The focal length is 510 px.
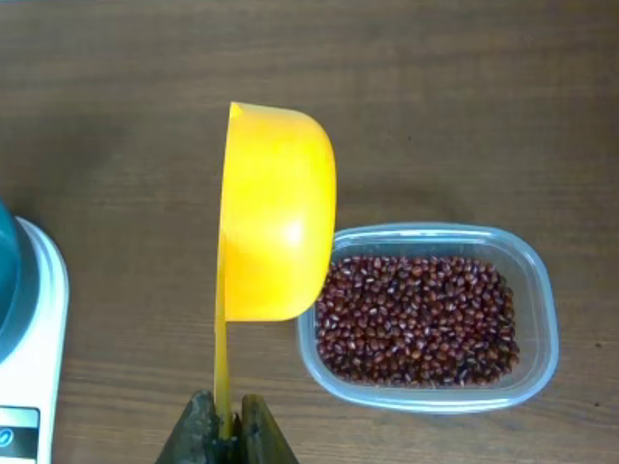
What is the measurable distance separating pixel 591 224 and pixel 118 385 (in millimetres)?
405

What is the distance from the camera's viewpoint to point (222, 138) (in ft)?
1.516

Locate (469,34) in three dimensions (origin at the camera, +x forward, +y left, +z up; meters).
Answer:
(0.496, -0.147, 0.184)

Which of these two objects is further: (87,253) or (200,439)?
(87,253)

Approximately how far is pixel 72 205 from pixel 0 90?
16.0 cm

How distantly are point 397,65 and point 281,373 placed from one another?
29.8cm

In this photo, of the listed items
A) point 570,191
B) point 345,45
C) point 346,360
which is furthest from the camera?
point 345,45

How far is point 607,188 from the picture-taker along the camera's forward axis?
1.478 feet

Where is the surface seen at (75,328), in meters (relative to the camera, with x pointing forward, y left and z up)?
(0.407, 0.200, -0.083)

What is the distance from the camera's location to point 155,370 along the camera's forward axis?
0.398 m

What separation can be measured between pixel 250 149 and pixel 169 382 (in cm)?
32.9

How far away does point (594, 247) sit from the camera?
435 millimetres

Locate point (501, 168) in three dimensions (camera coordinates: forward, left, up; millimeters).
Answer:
(455, -160, 54)

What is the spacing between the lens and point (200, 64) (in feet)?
1.598

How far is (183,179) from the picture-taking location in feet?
1.476

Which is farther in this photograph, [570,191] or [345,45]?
[345,45]

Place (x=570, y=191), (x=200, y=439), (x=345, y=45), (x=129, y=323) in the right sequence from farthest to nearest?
1. (x=345, y=45)
2. (x=570, y=191)
3. (x=129, y=323)
4. (x=200, y=439)

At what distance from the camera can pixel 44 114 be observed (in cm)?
47.0

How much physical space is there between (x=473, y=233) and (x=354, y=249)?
0.259 feet

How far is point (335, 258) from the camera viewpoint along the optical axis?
370 millimetres

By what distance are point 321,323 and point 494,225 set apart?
17.6cm

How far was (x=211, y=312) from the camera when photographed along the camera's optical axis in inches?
16.27

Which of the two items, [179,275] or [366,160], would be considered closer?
[179,275]
